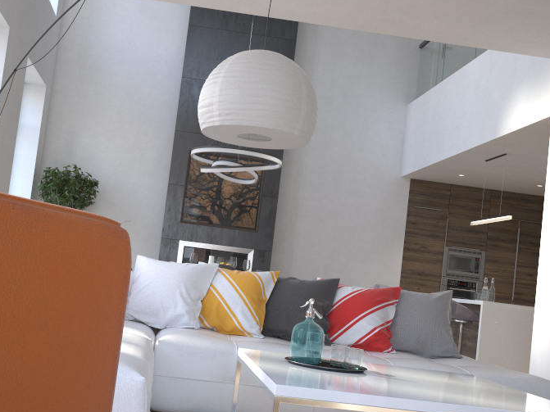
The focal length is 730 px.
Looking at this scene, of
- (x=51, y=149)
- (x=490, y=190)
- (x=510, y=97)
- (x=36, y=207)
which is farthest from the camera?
(x=490, y=190)

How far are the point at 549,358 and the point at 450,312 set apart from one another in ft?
5.91

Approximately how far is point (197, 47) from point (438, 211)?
4.11 meters

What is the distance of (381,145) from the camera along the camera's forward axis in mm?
10522

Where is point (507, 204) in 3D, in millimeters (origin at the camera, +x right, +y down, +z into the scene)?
(3327, -19, 10723)

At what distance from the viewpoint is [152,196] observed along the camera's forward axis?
9.95 metres

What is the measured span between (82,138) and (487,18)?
5929mm

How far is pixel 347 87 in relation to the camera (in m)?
10.5

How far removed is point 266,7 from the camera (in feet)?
19.8

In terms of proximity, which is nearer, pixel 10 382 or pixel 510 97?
pixel 10 382

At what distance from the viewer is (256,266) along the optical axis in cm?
976

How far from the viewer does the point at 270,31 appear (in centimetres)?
1009

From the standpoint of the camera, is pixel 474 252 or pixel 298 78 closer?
pixel 298 78

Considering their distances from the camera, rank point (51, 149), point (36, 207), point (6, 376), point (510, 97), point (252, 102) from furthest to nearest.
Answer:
point (51, 149) > point (510, 97) > point (252, 102) > point (36, 207) > point (6, 376)

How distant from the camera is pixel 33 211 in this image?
724 mm

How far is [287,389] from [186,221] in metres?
7.57

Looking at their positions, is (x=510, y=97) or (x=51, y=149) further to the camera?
(x=51, y=149)

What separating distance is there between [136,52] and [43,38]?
5.12 ft

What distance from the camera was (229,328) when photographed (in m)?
4.22

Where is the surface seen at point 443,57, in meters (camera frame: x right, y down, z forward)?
(2.19, -1.93, 9.73)

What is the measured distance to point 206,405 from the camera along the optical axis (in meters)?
3.58

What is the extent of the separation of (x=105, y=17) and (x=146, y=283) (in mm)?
6770

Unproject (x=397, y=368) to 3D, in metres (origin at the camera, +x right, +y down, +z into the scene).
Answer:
(0.53, 0.72, 3.21)
